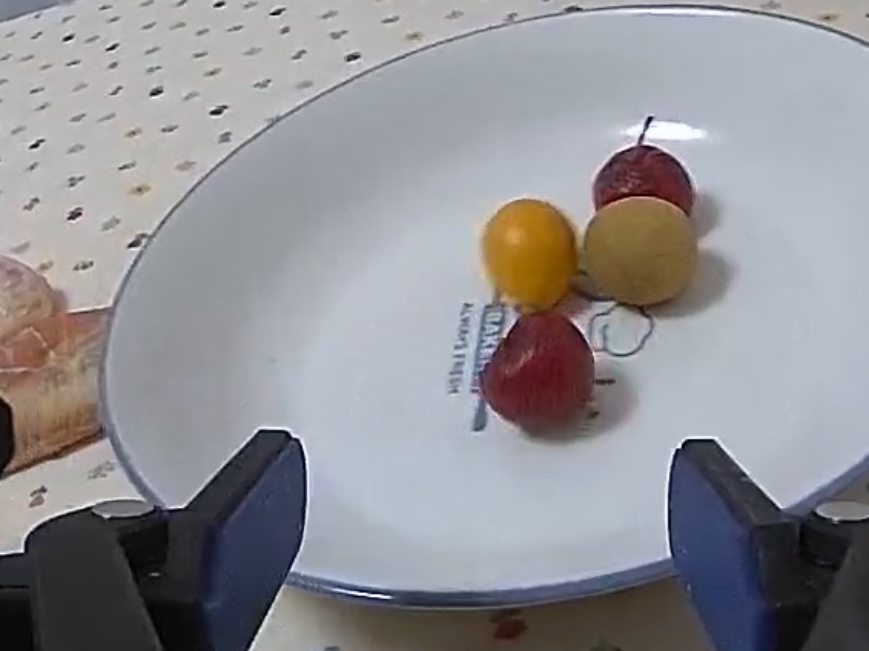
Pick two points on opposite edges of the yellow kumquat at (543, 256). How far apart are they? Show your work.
True size ≈ 2.3 cm
Edge pixels: (482, 256), (578, 256)
Size in pixels = 578 - 482 = 96 px
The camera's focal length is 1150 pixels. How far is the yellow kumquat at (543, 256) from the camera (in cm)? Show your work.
Distance = focal length · true size / size in pixels = 1150 · 2.3 / 96 = 27.6 cm
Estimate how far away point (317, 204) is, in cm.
31.7
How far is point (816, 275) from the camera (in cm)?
25.9
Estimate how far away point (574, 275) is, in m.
0.277
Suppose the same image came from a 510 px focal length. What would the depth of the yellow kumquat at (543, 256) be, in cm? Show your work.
Distance = focal length · true size / size in pixels = 510 · 2.3 / 96 = 12.2 cm
